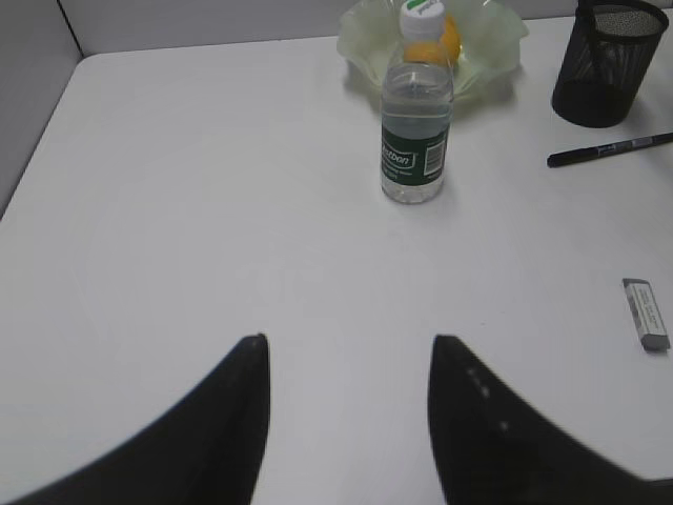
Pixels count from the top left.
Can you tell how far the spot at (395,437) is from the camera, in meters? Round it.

Estimated at 0.34 meters.

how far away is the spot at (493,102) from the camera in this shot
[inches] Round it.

Maybe 22 inches.

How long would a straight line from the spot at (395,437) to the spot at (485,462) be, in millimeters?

It's about 276 millimeters.

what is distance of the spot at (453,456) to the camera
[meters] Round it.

It's 0.10 meters away.

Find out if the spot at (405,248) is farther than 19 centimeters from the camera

Yes.

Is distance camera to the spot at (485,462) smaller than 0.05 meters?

No.

